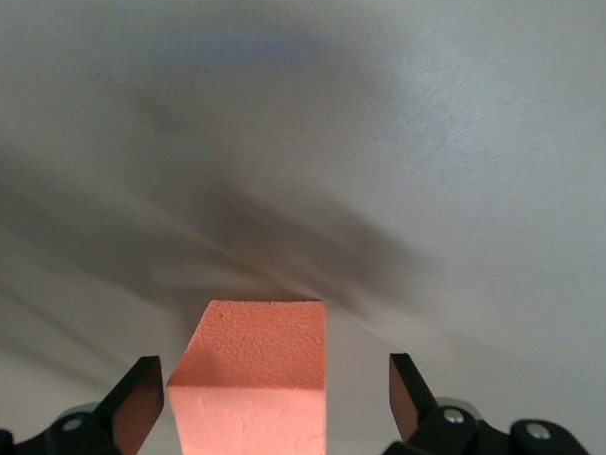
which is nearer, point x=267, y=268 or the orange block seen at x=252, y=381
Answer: The orange block seen at x=252, y=381
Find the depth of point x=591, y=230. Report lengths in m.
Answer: 0.166 meters
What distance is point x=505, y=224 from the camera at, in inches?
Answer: 6.6 inches
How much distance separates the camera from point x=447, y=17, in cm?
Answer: 14.2 centimeters
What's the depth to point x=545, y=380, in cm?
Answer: 19.4 centimeters
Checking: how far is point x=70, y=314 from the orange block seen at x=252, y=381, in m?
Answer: 0.121 meters
